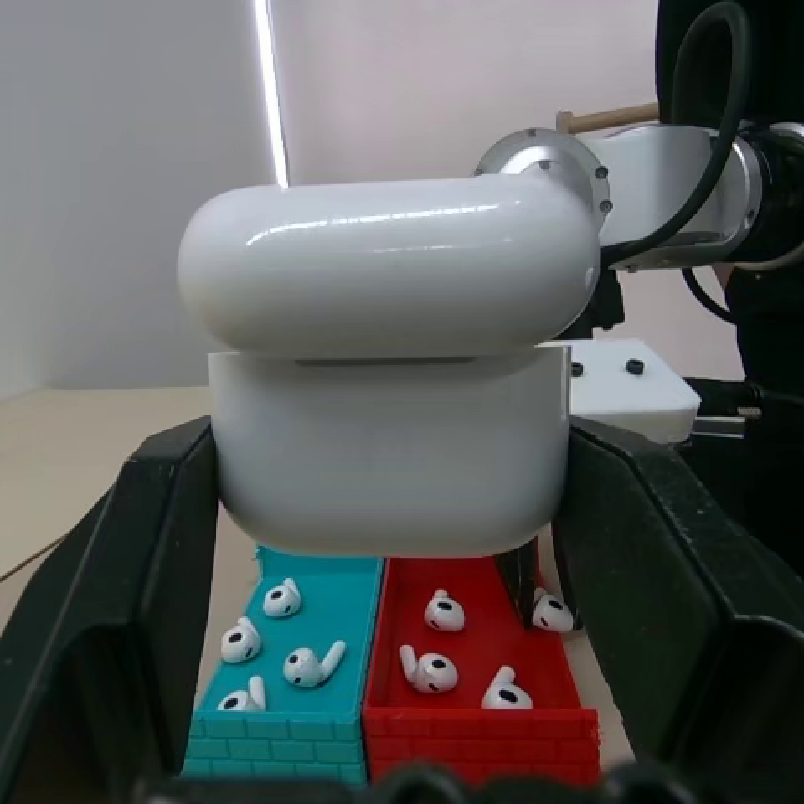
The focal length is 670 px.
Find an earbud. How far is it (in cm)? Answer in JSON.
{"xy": [429, 674], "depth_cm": 26.0}
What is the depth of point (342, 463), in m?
0.089
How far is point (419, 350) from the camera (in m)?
0.079
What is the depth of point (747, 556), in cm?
6.1
